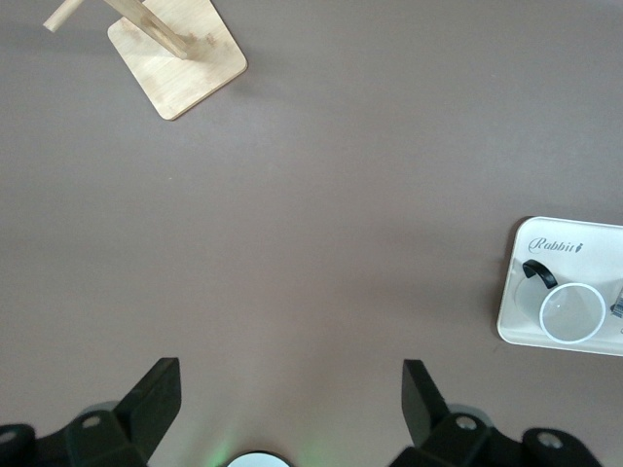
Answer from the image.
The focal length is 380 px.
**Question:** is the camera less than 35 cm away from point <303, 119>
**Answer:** No.

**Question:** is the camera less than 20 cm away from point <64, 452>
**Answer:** Yes.

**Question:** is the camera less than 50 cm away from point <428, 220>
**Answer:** No.

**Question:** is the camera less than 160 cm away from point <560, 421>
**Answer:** Yes.

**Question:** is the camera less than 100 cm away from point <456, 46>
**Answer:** Yes.

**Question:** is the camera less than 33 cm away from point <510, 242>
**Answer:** No.

